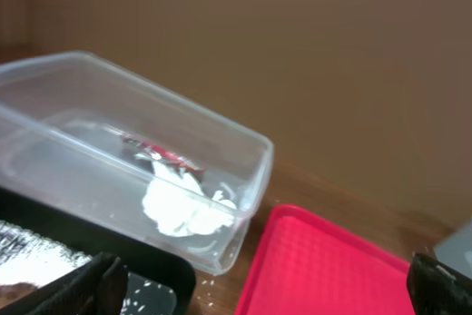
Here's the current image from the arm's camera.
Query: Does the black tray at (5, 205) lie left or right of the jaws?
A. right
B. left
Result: B
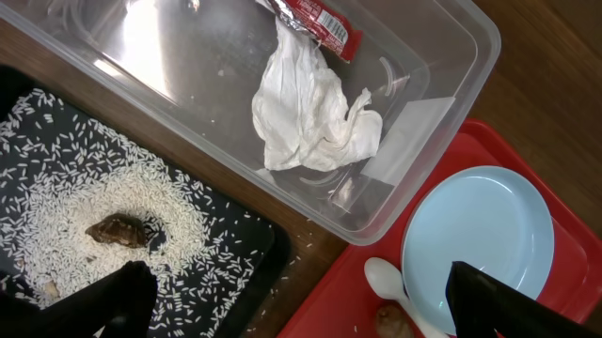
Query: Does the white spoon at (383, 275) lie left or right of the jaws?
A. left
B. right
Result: B
